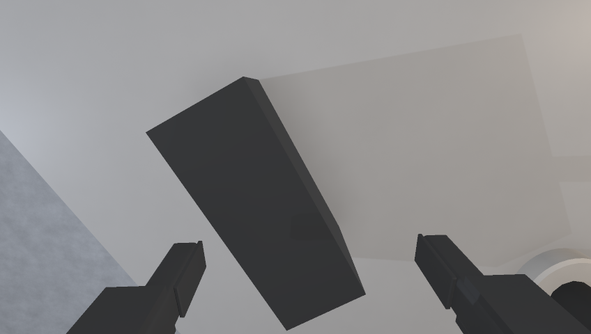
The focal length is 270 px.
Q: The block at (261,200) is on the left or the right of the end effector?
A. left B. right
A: A
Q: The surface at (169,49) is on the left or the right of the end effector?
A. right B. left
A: B
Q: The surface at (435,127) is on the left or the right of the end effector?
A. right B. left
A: A
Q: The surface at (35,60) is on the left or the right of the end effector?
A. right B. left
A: B
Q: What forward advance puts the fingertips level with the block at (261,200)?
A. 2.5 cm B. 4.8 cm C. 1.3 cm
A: A
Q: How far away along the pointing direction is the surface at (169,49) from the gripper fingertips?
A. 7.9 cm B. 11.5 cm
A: B
